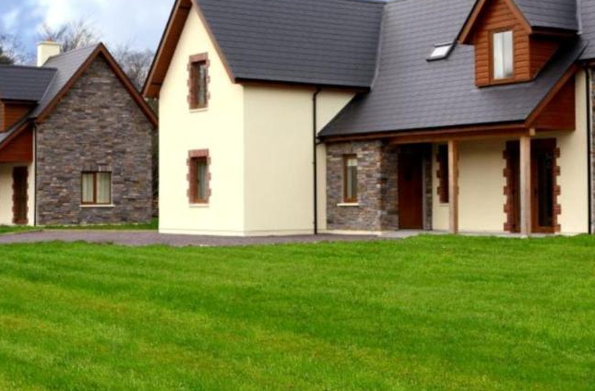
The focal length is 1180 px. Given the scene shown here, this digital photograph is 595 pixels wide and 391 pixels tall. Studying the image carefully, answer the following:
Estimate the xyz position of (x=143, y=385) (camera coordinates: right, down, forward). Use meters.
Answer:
(-1.49, 1.84, 11.37)

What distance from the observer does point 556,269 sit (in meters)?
19.1

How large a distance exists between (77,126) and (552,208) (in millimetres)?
19895

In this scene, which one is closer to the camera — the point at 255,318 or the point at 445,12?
the point at 255,318

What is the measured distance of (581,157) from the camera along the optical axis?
87.1 feet

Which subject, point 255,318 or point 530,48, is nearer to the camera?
point 255,318

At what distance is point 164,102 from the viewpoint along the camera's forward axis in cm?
3417

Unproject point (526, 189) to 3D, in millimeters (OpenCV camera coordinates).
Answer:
(5090, -135, 26277)

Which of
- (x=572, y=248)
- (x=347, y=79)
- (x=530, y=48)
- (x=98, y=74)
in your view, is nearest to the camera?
(x=572, y=248)

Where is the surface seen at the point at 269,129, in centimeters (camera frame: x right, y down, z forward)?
(-73, -175, 3113)

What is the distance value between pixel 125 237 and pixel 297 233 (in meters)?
4.76

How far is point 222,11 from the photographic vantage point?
105 ft

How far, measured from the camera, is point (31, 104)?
139 feet

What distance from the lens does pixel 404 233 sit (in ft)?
98.2

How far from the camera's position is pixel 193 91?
32.9 m

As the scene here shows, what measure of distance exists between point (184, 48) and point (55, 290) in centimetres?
1640

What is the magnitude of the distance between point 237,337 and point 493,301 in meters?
4.02

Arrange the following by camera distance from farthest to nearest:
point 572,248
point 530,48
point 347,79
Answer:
point 347,79 > point 530,48 > point 572,248

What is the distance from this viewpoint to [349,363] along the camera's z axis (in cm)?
1255

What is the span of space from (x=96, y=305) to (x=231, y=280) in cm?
249

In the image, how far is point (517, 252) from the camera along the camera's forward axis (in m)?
22.0

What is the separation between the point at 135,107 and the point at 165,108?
929cm

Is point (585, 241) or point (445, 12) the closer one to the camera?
point (585, 241)
